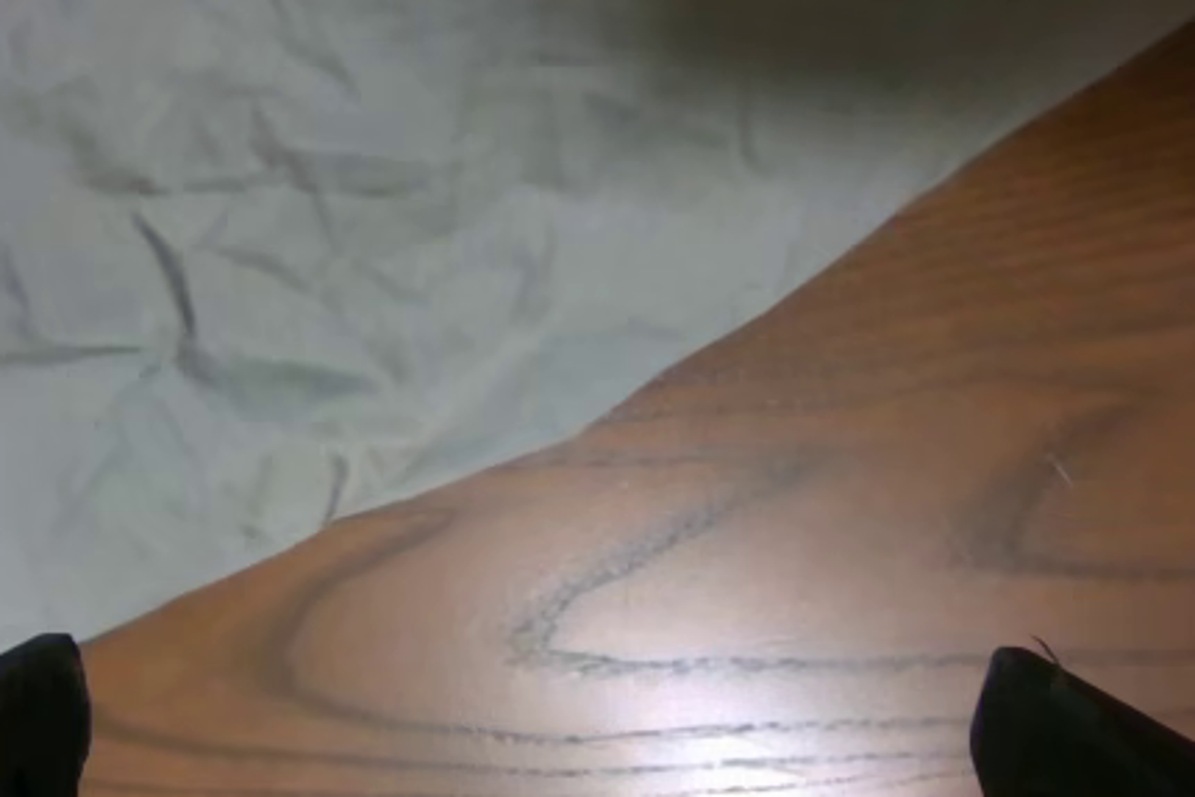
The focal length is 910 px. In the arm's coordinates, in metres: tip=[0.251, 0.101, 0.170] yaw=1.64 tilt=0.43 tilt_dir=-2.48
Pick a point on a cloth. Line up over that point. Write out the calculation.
Cloth: at (290, 184)
Where the gripper would land: (684, 456)
Gap right in the image ~ -0.127 m
Gap up in the image ~ 0.084 m
Image right, in the arm's axes = (cos(yaw), sin(yaw)) = (cos(1.64), sin(1.64)) = (-0.069, 0.998)
Image up, in the arm's axes = (-sin(yaw), cos(yaw)) = (-0.998, -0.069)
Move = gap right * image right + gap up * image up = -0.127 * (-0.069, 0.998) + 0.084 * (-0.998, -0.069) = (-0.075, -0.133) m
Goal = tip + move = (0.251, 0.101) + (-0.075, -0.133) = (0.176, -0.032) m
Distance to move = sqrt((-0.075)**2 + (-0.133)**2) = 0.153 m
Already lined up (within 0.02 m)? 0.153 >= 0.02, so no
